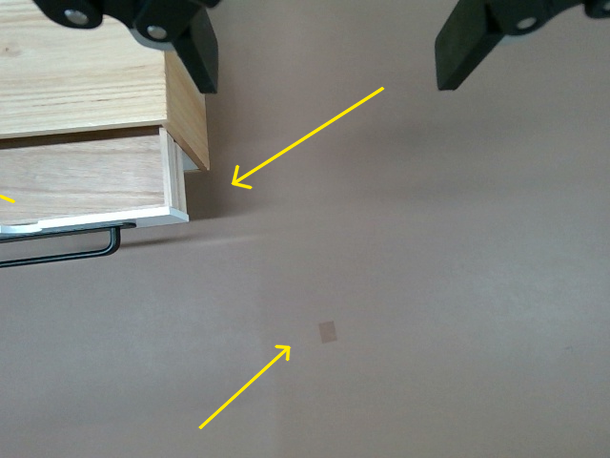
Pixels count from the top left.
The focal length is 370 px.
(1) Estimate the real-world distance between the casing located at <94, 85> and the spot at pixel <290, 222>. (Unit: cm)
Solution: 31.4 cm
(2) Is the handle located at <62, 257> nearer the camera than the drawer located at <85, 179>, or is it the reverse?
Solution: The drawer
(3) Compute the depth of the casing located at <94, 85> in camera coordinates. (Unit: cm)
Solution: 39.5 cm
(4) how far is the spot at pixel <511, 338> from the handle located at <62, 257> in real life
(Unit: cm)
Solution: 68.6 cm
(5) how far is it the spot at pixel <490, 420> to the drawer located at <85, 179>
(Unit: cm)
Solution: 63.5 cm
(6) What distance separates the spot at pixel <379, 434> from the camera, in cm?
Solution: 53.8 cm
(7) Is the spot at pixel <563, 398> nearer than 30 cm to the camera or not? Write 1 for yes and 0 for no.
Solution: 0
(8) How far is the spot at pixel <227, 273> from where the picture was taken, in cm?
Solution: 57.0 cm
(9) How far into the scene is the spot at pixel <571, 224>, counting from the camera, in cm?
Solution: 58.8 cm
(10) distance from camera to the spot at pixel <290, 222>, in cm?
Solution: 58.2 cm
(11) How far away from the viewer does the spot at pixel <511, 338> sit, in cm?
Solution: 56.1 cm
